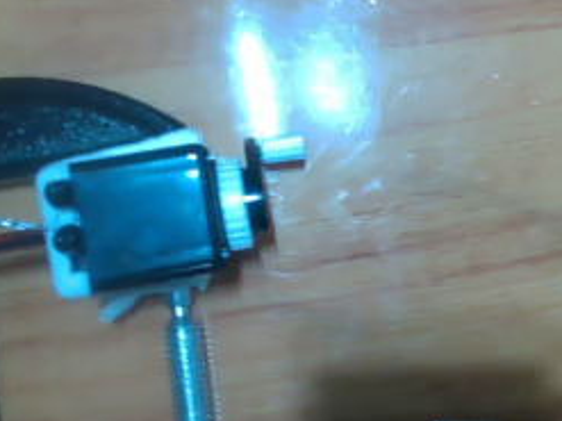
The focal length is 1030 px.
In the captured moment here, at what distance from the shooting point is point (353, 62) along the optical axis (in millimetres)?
418

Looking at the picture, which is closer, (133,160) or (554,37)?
(133,160)

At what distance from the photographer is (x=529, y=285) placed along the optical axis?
417 mm

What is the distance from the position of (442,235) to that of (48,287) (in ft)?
0.53

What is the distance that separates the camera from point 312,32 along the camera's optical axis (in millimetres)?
419

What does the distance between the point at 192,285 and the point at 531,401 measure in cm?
14.7

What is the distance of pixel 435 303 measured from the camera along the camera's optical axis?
16.48 inches

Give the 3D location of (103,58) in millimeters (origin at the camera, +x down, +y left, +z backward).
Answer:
(-62, 72, -421)

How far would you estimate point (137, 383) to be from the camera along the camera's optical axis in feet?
1.39

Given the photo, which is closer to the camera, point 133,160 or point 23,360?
point 133,160

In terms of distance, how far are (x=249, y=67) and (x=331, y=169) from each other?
0.176 ft

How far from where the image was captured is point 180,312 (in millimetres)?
410

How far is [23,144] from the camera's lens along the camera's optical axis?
40.7cm

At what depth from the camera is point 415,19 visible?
0.42 m

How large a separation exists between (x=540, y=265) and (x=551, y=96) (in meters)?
0.07

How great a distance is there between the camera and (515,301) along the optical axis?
1.370 feet

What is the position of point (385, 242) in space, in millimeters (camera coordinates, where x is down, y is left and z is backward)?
(13, -43, -419)

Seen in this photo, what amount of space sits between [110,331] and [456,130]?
0.536 feet

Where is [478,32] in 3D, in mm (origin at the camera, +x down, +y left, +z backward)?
(-72, -80, -417)

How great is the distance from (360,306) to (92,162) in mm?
136

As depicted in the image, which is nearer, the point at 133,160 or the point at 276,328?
the point at 133,160
